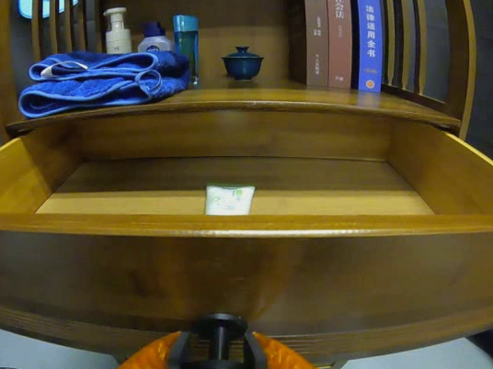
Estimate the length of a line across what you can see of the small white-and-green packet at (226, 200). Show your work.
Real size ≈ 4.7 cm
Opposite edges: (205, 200), (252, 200)
Apparent size = 252 - 205 = 47 px
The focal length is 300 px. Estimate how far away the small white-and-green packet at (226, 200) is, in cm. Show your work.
Distance = focal length * real size / apparent size = 300 * 4.7 / 47 = 30.0 cm
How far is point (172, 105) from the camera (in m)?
0.264
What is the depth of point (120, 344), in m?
0.155
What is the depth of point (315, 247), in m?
0.117
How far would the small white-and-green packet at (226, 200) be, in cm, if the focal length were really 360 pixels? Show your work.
Distance = focal length * real size / apparent size = 360 * 4.7 / 47 = 36.0 cm
